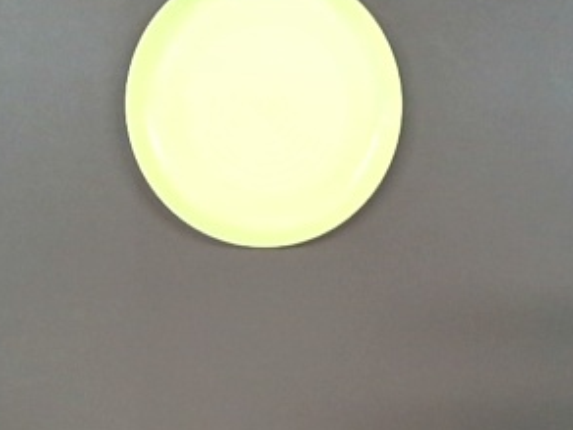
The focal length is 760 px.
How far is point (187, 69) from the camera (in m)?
0.507
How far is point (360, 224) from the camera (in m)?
0.539
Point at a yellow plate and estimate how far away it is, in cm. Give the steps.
Position in the image: (261, 91)
Endpoints: (126, 105), (401, 105)
Apparent size = 401 - 126 = 275 px
Physical size ~ 18.3 cm
Distance from the camera = focal length * physical size / apparent size = 760 * 18.3 / 275 = 50.6 cm
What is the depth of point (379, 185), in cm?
53.3
